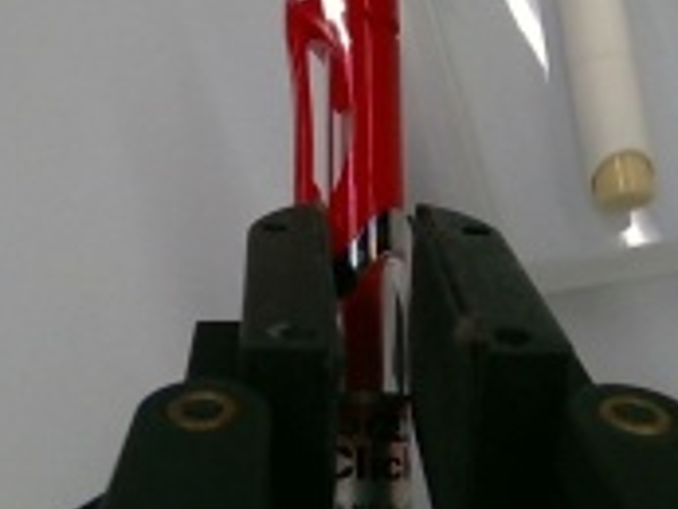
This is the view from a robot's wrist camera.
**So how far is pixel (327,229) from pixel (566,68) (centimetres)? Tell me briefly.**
The straight-line distance between pixel (327,229) and pixel (566,68) is 10.8 cm.

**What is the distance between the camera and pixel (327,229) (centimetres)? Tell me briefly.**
Measured from the camera, pixel (327,229) is 8.9 cm away.

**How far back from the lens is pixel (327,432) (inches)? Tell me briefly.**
In camera coordinates, pixel (327,432) has a depth of 2.8 in.

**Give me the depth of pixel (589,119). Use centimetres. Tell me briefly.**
The estimated depth of pixel (589,119) from the camera is 16.5 cm.

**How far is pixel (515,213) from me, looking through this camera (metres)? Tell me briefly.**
Pixel (515,213) lies at roughly 0.168 m from the camera.

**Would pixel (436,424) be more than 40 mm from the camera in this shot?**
Yes.

